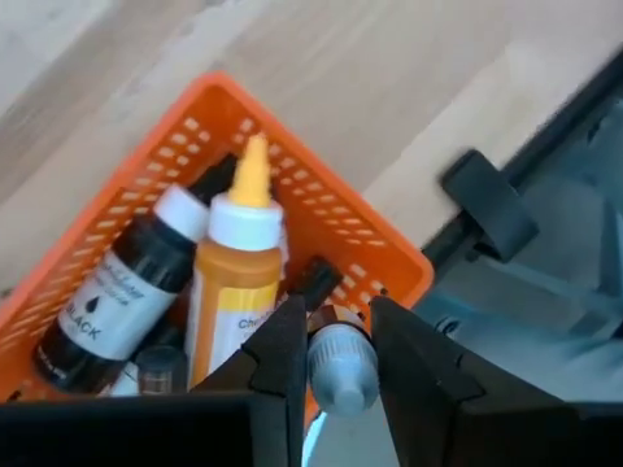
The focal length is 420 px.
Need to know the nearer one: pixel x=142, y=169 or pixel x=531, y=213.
Pixel x=142, y=169
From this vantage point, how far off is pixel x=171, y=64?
Around 190 mm
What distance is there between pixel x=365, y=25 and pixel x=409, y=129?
Around 53 mm
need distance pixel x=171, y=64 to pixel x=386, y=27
Around 102 mm
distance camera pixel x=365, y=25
Around 199 mm
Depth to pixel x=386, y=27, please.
Around 200 mm
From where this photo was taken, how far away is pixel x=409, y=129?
Around 210 mm
